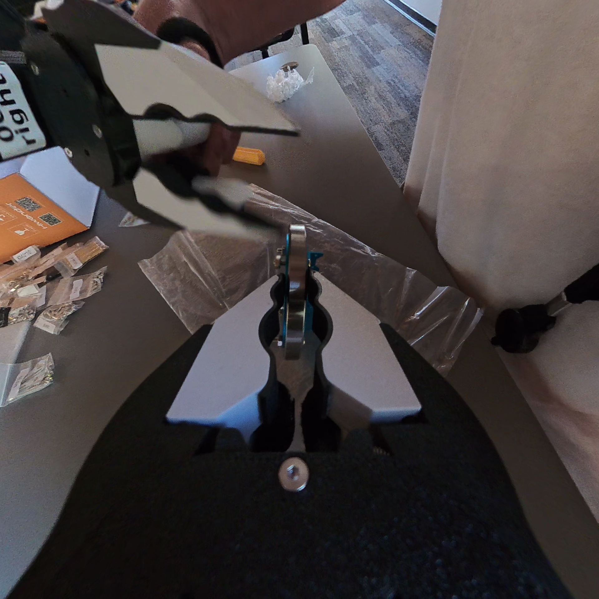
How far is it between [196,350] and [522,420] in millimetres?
197

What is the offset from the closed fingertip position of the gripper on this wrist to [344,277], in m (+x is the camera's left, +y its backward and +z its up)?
(-0.041, -0.079, 0.006)

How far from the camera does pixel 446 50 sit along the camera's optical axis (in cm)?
17.2

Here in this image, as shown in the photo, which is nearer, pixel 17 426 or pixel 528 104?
pixel 528 104

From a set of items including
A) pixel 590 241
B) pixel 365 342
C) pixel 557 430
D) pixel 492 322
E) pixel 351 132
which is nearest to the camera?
pixel 365 342

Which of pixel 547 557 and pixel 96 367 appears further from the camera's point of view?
pixel 96 367

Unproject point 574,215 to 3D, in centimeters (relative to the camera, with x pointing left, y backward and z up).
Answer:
(-14.3, -13.0, 4.3)

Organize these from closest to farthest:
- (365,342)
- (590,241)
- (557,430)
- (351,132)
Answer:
(365,342) < (590,241) < (557,430) < (351,132)

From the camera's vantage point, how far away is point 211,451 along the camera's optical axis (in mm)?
61

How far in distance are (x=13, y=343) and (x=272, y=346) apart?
11.51 inches

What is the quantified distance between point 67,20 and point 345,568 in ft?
0.707

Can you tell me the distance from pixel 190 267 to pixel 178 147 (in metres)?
0.132

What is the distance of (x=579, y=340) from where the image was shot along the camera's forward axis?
0.138 m

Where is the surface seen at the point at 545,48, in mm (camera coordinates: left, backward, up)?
(-119, -122, 121)

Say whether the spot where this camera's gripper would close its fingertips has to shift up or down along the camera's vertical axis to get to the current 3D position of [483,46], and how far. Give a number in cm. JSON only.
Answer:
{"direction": "up", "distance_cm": 13.3}

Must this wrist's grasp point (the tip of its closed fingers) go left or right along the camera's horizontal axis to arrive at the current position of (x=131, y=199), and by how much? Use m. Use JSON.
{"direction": "left", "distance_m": 0.110}

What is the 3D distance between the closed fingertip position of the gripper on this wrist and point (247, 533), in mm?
123

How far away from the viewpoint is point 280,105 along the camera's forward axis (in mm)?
410

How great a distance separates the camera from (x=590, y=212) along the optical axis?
0.411 feet

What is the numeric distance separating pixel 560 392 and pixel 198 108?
0.246m

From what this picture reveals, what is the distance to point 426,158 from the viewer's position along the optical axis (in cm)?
22.7

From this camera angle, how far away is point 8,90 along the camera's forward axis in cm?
13.4

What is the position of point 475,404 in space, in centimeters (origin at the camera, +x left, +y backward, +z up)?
(-11.6, -16.6, -6.9)

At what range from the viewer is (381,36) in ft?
7.244

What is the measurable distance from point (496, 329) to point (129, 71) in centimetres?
26.3

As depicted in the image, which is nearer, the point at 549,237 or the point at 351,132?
the point at 549,237

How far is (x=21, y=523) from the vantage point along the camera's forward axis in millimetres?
187
